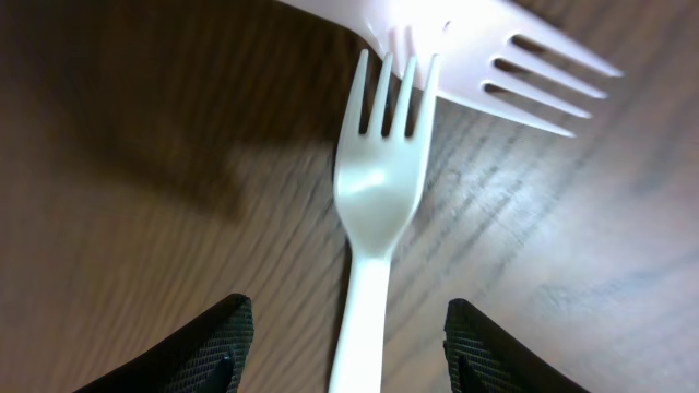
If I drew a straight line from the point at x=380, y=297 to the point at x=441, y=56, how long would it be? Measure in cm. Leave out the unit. 7.9
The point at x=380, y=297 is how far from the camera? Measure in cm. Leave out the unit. 12.2
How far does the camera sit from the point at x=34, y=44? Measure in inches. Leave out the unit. 3.4
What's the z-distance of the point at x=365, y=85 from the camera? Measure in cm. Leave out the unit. 9.3
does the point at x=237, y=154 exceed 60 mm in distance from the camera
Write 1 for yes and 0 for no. 1
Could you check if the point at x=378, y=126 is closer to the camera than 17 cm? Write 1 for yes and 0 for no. 1
